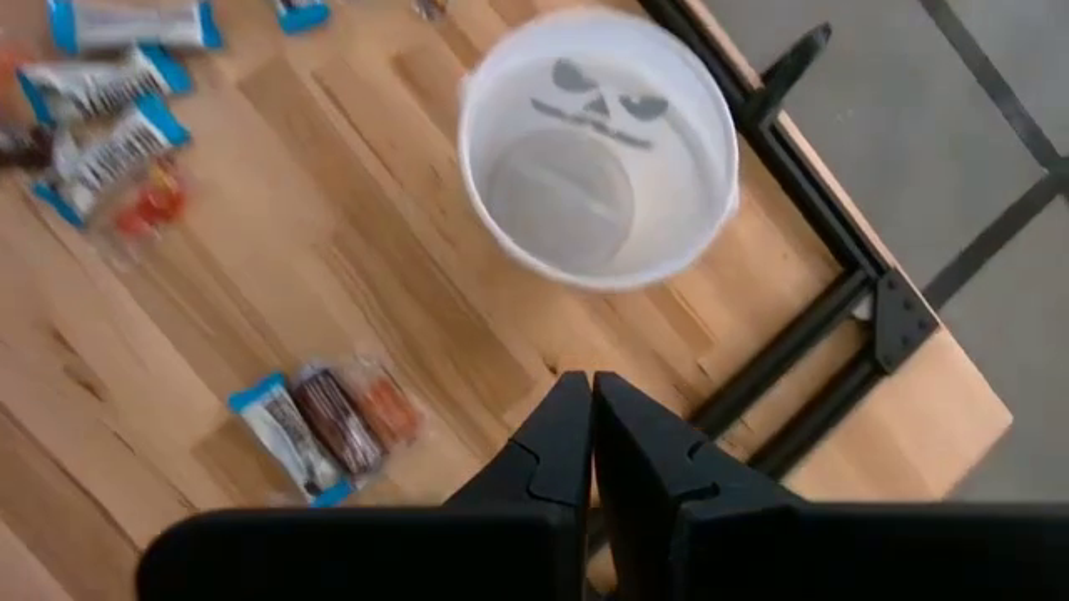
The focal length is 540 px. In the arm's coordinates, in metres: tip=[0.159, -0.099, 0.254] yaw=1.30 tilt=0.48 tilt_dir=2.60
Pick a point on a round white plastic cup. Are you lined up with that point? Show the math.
Round white plastic cup: pixel (598, 149)
Going straight down, the gripper lands at: (507, 366)
Error right in the picture ~ 0.063 m
Error up in the picture ~ 0.158 m
Picture right, in the arm's axes = (cos(yaw), sin(yaw)) = (cos(1.30), sin(1.30)) = (0.267, 0.964)
Picture up, in the arm's axes = (-sin(yaw), cos(yaw)) = (-0.964, 0.267)
Move = error right * picture right + error up * picture up = 0.063 * (0.267, 0.964) + 0.158 * (-0.964, 0.267) = (-0.135, 0.103) m
New position = tip + move = (0.159, -0.099) + (-0.135, 0.103) = (0.024, 0.004) m
Distance to move = sqrt((-0.135)**2 + 0.103**2) = 0.170 m
Lined up (within 0.02 m)? 0.170 >= 0.02, so no
